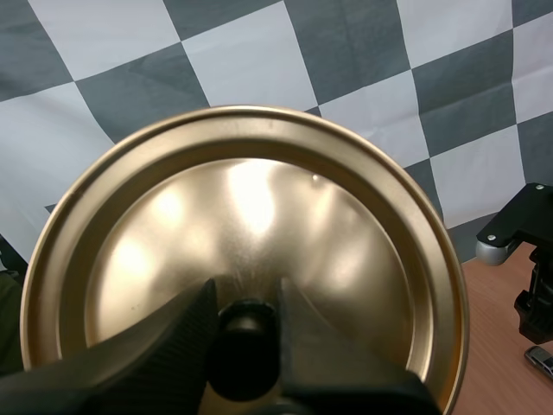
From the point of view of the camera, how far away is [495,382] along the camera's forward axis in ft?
1.53

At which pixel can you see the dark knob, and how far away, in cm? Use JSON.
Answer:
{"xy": [246, 338], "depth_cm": 10.7}

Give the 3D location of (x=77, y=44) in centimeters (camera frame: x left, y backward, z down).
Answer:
(27.8, -45.1, -22.0)

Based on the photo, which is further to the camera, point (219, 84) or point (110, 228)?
point (219, 84)

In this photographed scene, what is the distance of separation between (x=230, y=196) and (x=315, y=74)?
422 millimetres

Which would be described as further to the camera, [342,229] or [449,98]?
[449,98]

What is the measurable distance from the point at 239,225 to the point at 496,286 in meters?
0.61

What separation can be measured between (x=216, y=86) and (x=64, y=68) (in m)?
0.21

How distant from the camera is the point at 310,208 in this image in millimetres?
148

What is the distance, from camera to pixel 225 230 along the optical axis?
14.6 centimetres

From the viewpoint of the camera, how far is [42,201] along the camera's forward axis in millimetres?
519

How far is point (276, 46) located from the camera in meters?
0.49

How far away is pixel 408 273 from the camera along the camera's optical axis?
0.489 ft

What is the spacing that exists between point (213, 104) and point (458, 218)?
48.7cm

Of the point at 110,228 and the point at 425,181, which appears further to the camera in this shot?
the point at 425,181

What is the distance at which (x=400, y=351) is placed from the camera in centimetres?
14.6

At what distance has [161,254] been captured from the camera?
0.477 feet

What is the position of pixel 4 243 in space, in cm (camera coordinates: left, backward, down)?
(46.1, -55.2, 6.1)
